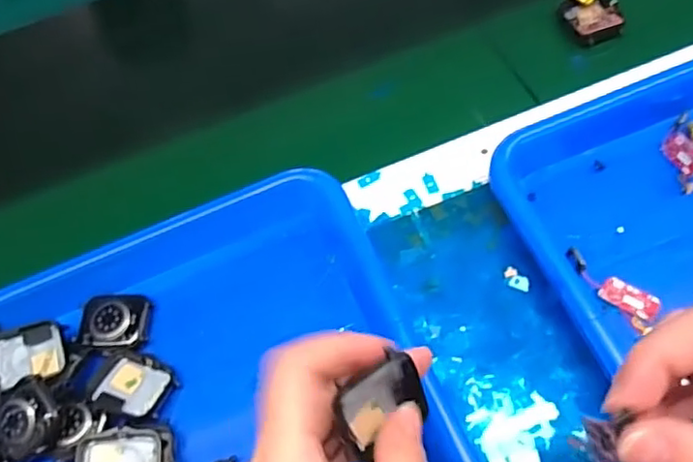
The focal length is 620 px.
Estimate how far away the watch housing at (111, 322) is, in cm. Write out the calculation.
Edge pixels: (80, 322), (150, 322)
Real size ≈ 4.3 cm
Size in pixels = 150 − 80 = 70 px
Depth = focal length × real size ÷ size in pixels = 620 × 4.3 ÷ 70 = 38.1 cm
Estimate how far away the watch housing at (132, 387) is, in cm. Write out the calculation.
Edge pixels: (150, 357), (115, 417)
Real size ≈ 4.0 cm
Size in pixels = √((150 − 115)² + (417 − 357)²) = 69 px
Depth = focal length × real size ÷ size in pixels = 620 × 4.0 ÷ 69 = 35.9 cm
